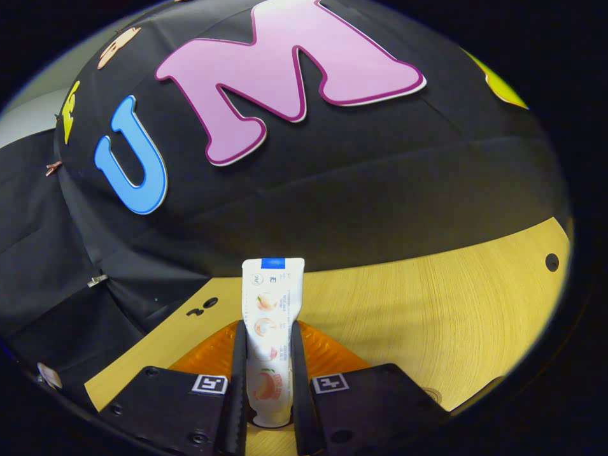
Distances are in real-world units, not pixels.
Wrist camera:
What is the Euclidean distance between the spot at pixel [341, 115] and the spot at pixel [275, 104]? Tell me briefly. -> Straight line: 9.1 centimetres.
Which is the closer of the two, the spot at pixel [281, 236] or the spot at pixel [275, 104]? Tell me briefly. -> I'd say the spot at pixel [275, 104].
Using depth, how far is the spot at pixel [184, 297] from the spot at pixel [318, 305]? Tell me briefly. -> 62.8 centimetres
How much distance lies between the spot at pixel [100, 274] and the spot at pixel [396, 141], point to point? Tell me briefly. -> About 118.7 centimetres apart.
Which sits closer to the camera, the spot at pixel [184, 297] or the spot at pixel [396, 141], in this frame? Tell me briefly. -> The spot at pixel [396, 141] is nearer the lens.
